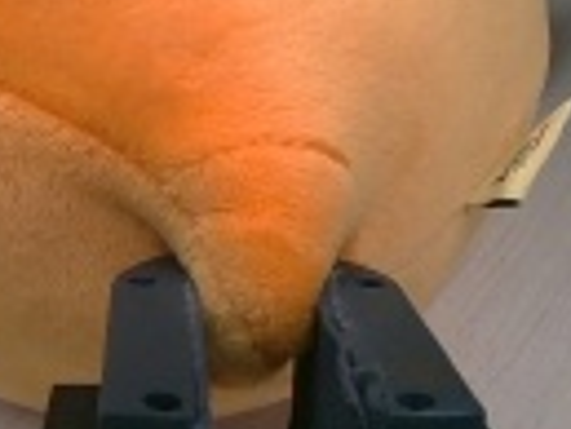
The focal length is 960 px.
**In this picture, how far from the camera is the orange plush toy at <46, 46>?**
About 8.9 cm

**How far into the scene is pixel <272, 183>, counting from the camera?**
About 9.0 cm

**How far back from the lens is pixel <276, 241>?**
About 9.0 cm

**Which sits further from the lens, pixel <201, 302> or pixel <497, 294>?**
Pixel <497, 294>

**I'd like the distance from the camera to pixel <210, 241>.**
About 8.9 cm

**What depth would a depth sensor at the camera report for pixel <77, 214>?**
About 9.4 cm

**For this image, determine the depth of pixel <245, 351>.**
About 9.2 cm

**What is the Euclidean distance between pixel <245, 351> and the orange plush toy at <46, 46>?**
About 3.4 cm

